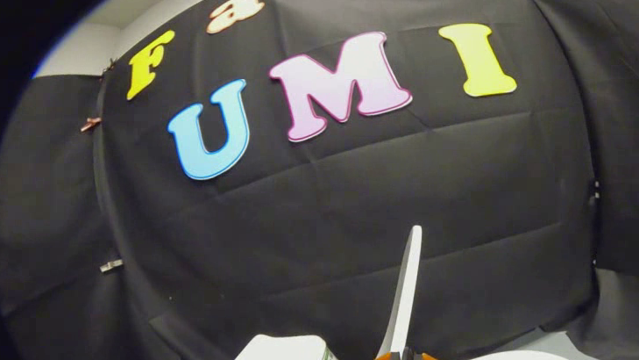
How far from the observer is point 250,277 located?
0.84m

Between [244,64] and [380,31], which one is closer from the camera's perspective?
[380,31]

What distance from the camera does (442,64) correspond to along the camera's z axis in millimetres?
691

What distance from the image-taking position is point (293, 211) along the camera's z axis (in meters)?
0.79

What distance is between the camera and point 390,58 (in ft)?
2.40

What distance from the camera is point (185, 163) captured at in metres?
0.90

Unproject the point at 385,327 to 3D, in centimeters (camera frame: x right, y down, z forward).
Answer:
(17.6, 50.0, 73.6)

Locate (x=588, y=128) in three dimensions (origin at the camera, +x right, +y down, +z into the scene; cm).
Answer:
(76.0, -24.1, 57.2)

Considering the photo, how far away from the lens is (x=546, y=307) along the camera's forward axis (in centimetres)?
62.5

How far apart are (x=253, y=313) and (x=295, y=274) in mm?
247

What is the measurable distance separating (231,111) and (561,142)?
0.98 m

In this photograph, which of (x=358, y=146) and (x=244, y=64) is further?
(x=244, y=64)

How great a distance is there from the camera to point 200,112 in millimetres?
891

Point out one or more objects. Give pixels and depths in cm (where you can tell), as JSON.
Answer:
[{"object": "black cloth wall", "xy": [382, 191], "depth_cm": 72.7}, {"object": "toilet lid", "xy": [406, 298]}]

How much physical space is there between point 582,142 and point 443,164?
46.5 centimetres

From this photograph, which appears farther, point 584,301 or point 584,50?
point 584,301

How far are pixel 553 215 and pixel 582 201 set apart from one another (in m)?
0.14

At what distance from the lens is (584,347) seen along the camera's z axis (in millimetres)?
468
